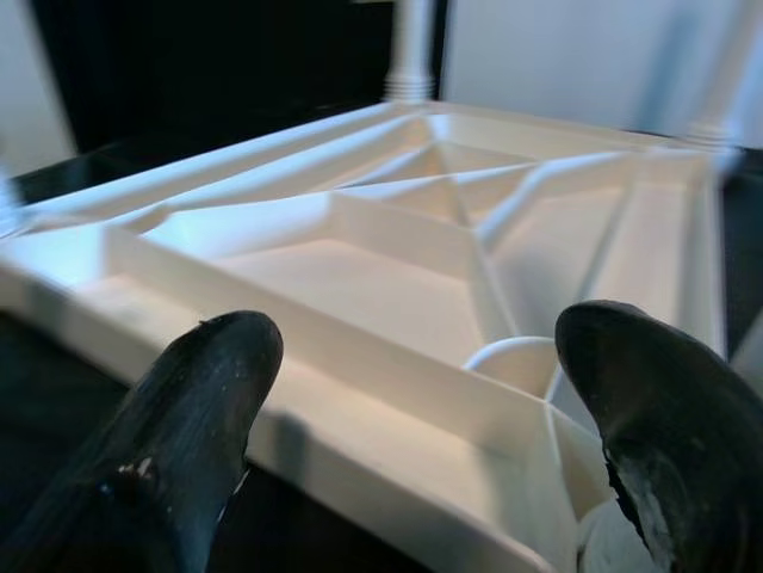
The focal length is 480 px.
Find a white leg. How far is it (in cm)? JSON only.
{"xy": [409, 80], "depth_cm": 51.8}
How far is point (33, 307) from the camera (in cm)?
20.6
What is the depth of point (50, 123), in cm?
89.1
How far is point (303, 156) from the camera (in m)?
0.361
